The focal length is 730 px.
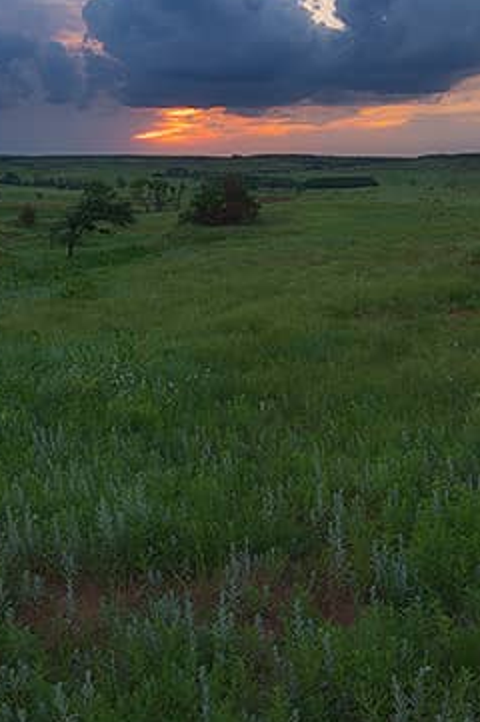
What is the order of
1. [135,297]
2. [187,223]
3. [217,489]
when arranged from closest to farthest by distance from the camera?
[217,489], [135,297], [187,223]

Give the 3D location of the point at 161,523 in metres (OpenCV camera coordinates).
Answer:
(-0.56, 1.15, 5.14)

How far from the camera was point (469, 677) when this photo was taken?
3368mm

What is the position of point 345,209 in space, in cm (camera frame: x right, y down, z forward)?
(1100, -1590, 7656)

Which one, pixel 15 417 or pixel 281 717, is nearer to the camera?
pixel 281 717

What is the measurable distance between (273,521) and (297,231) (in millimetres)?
56992

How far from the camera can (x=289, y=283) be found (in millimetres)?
25448

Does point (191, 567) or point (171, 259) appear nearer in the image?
point (191, 567)

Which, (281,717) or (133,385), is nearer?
(281,717)

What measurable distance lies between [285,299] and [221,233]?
4529cm

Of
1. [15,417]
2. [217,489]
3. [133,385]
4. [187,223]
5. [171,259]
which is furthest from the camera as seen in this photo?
[187,223]

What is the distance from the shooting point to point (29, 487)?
233 inches

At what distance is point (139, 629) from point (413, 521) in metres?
2.28

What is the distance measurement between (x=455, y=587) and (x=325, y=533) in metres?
1.08

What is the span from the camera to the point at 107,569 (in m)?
4.82

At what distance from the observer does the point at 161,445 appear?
23.6 feet

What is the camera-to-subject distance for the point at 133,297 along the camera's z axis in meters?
25.8

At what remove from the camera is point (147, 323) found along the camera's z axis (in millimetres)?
18426

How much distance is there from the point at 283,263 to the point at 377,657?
33.8 m

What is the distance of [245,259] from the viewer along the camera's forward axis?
4063 centimetres

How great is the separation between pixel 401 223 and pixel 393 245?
17.7m

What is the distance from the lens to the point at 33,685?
3385 millimetres

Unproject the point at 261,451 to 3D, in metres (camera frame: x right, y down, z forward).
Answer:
(0.20, 0.85, 6.86)
